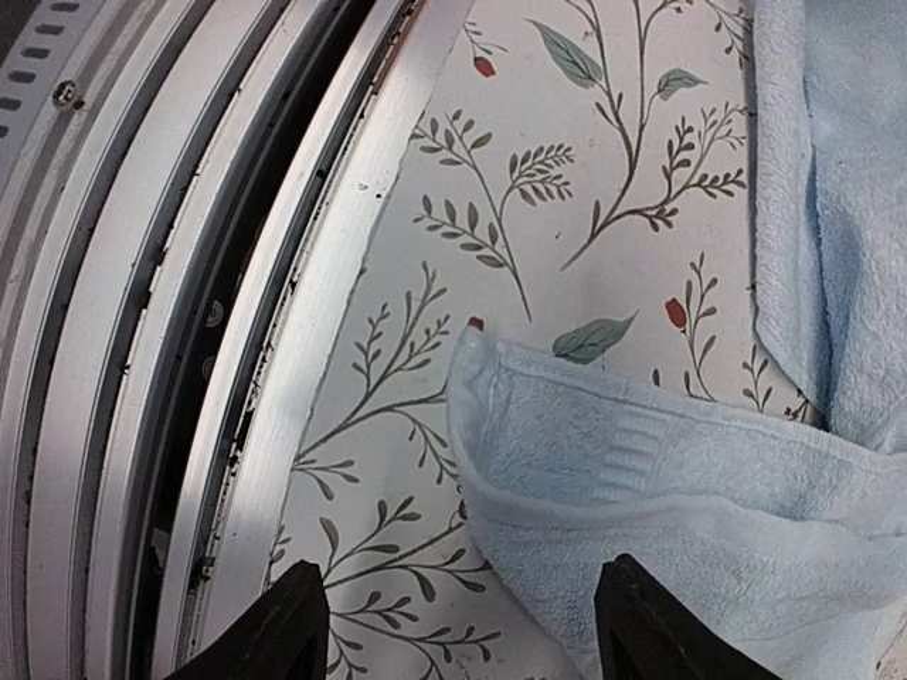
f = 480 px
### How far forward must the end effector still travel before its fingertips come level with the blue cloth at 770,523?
~2.7 centimeters.

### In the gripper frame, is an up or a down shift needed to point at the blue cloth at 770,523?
Down.

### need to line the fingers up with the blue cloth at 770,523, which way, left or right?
Right.

